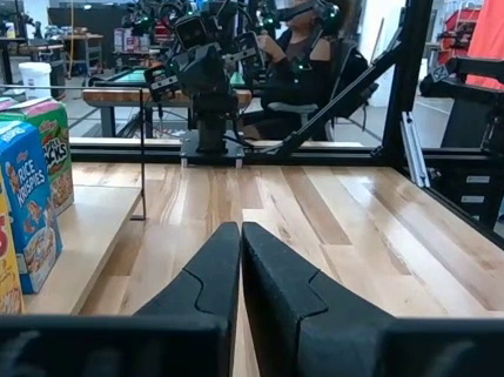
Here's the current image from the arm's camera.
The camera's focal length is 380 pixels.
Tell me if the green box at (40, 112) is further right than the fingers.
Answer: no
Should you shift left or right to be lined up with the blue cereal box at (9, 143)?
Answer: left
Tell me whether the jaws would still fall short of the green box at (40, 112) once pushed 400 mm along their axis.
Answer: no
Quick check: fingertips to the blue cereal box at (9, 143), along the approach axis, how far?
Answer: 176 mm
